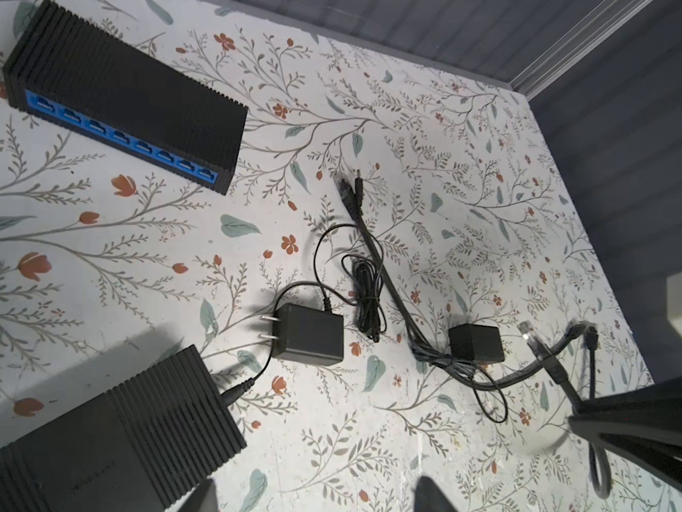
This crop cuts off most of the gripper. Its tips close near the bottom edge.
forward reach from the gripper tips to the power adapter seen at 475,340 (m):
0.225
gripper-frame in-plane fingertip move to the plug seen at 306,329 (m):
left 0.004; down 0.044
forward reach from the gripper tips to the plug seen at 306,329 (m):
0.154
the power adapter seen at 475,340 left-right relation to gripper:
right
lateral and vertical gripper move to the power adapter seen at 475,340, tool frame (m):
right 0.160; down 0.100
